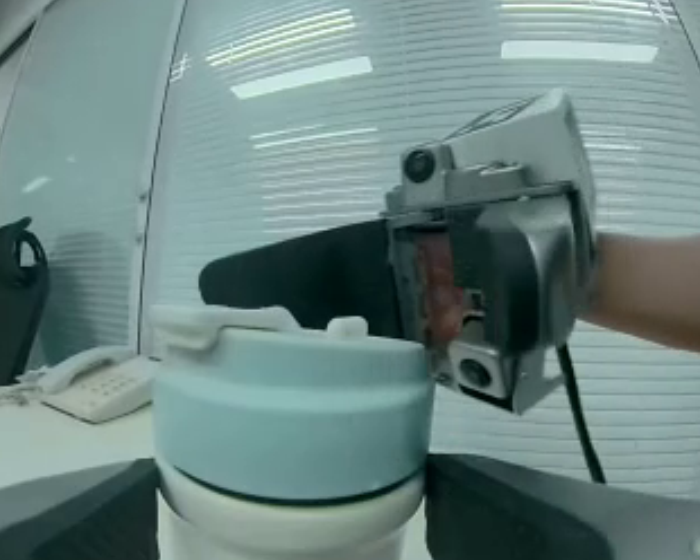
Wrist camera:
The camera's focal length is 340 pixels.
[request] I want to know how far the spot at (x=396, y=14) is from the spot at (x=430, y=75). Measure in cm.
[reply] 16.4
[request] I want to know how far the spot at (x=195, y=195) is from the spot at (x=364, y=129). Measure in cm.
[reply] 35.4
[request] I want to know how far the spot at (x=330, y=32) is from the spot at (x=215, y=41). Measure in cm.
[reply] 28.7
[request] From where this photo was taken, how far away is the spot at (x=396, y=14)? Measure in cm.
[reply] 57.5
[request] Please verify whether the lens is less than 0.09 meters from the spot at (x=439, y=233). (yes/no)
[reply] No
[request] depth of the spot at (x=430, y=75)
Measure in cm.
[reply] 55.1
